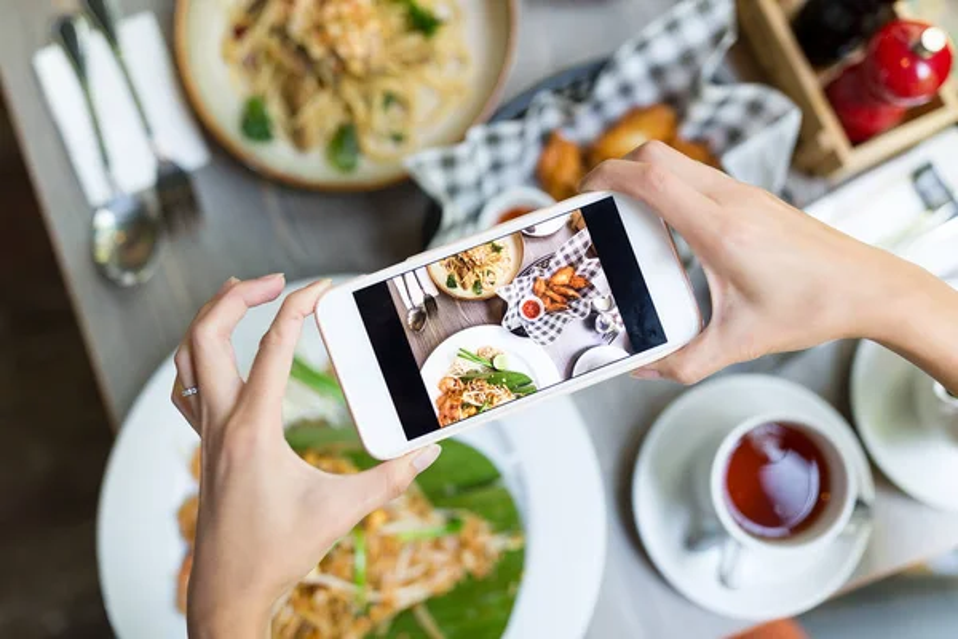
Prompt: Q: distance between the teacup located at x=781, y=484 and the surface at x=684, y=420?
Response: 7.0 centimetres.

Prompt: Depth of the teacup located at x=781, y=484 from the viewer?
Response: 64.1 centimetres.

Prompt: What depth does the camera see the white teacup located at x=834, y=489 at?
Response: 62.8 centimetres.

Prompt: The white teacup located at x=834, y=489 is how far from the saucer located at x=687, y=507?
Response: 8.7 centimetres.

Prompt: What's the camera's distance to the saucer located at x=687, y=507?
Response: 67.8 centimetres.

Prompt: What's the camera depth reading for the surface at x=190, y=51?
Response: 70.1 centimetres.

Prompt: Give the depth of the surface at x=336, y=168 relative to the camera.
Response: 70.5 centimetres.

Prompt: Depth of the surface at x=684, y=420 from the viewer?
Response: 68.5 centimetres.

